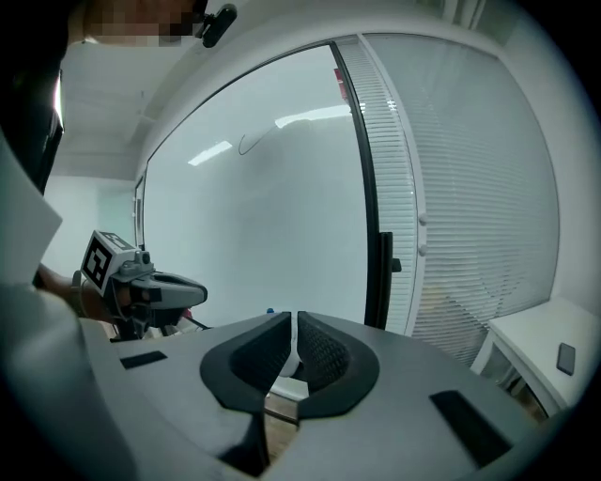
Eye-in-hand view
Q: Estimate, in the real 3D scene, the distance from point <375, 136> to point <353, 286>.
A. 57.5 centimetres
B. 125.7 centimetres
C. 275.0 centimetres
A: A
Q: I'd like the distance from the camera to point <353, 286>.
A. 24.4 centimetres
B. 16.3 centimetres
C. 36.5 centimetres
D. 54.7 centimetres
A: A
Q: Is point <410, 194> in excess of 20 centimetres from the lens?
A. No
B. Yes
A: B
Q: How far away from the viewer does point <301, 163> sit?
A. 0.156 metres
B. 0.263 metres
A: B
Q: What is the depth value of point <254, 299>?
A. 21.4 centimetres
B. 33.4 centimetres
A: B
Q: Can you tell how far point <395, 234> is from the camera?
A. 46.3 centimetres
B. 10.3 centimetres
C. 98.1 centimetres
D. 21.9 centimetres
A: A
